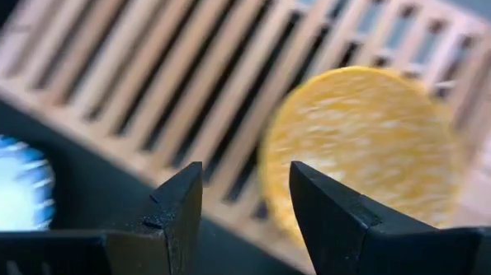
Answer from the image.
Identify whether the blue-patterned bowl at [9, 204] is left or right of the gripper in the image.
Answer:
left
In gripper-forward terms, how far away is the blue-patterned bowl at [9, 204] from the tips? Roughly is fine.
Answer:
23 cm
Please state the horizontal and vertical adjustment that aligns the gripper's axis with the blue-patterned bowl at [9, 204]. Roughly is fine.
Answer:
left: 33 cm / down: 18 cm
